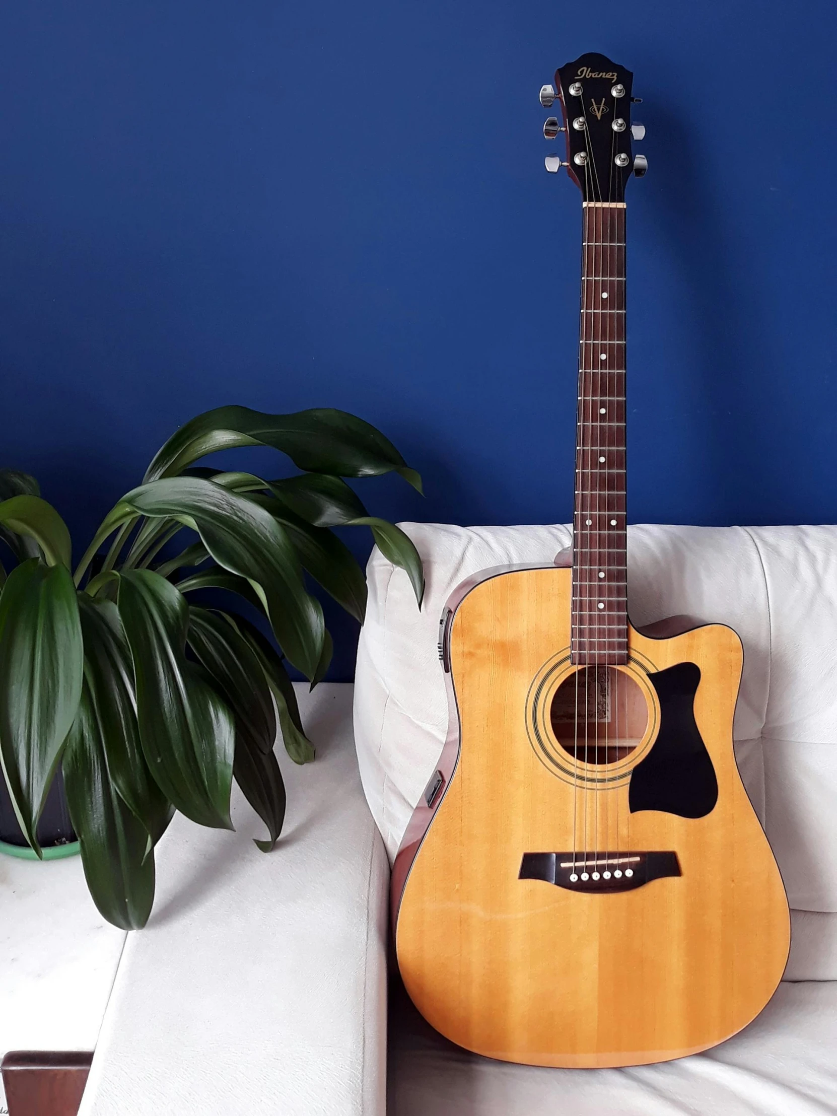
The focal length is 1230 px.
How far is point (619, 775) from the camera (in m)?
1.243
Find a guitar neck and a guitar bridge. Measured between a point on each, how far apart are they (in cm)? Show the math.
Guitar neck: at (602, 443), depth ~ 126.0 cm
Guitar bridge: at (598, 869), depth ~ 123.6 cm
Offset in the image plane ~ 43.1 cm
Depth offset = 126.0 - 123.6 = 2.4 cm
Total distance = sqrt(offset in the image plane**2 + depth offset**2) = sqrt(43.1**2 + 2.4**2) = 43.2 cm
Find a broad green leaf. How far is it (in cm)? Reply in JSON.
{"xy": [290, 437], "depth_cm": 130.3}
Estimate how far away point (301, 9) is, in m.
1.395
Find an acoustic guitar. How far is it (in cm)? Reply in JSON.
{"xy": [587, 757], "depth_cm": 126.2}
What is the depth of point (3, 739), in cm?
103.1
